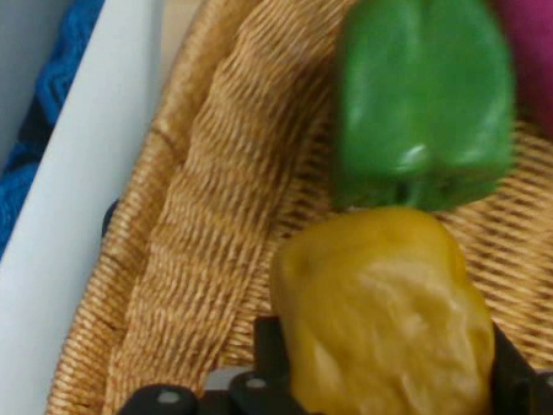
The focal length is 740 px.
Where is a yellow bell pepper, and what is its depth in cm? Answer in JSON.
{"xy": [387, 333], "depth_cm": 14.9}
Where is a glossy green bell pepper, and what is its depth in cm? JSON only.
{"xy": [424, 92], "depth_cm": 26.1}
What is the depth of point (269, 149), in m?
0.31
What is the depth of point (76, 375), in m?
0.27
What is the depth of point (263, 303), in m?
0.31
